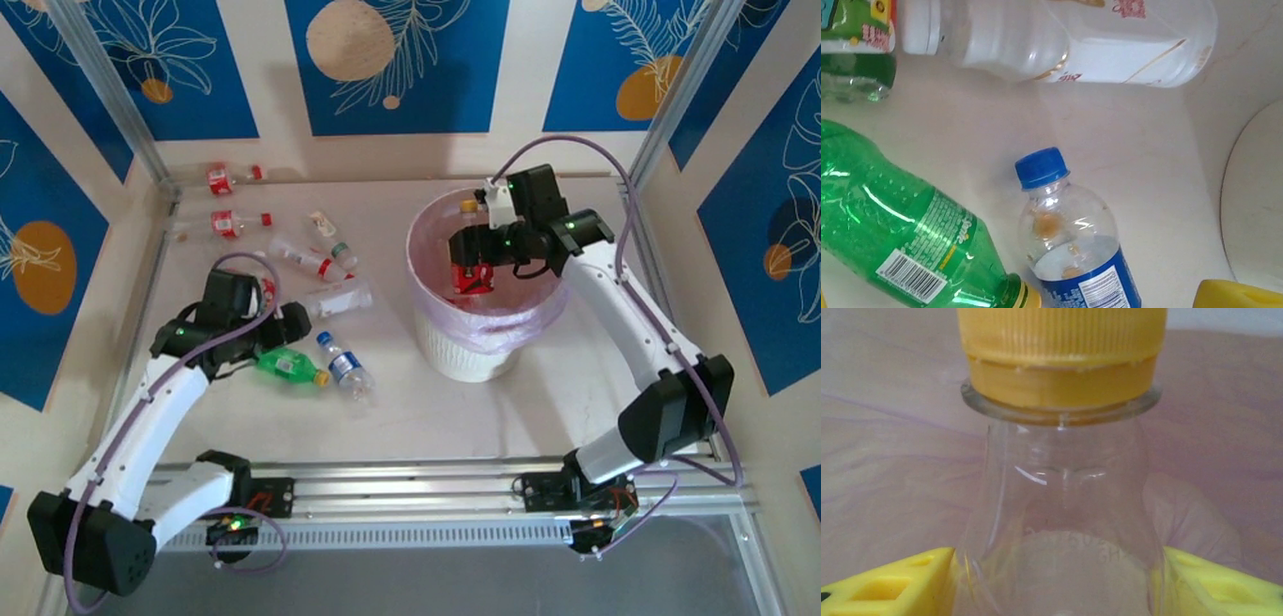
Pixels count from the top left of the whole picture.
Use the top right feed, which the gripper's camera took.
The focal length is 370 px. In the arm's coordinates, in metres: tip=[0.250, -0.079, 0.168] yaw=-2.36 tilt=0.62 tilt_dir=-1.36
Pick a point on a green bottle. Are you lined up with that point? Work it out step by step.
Green bottle: pixel (880, 229)
Spot straight below the gripper: (940, 246)
Gap right in the image ≈ -0.028 m
Gap up in the image ≈ 0.010 m
Image right, in the arm's axes = (cos(yaw), sin(yaw)) = (cos(-2.36), sin(-2.36)) = (-0.710, -0.704)
Image up, in the arm's axes = (-sin(yaw), cos(yaw)) = (0.704, -0.710)
Move = gap right × image right + gap up × image up = -0.028 × (-0.710, -0.704) + 0.010 × (0.704, -0.710) = (0.027, 0.013) m
New position = tip + move = (0.250, -0.079) + (0.027, 0.013) = (0.277, -0.066) m
Distance to move = √(0.027² + 0.013²) = 0.030 m
Lined up (within 0.02 m)? 0.030 ≥ 0.02, so no
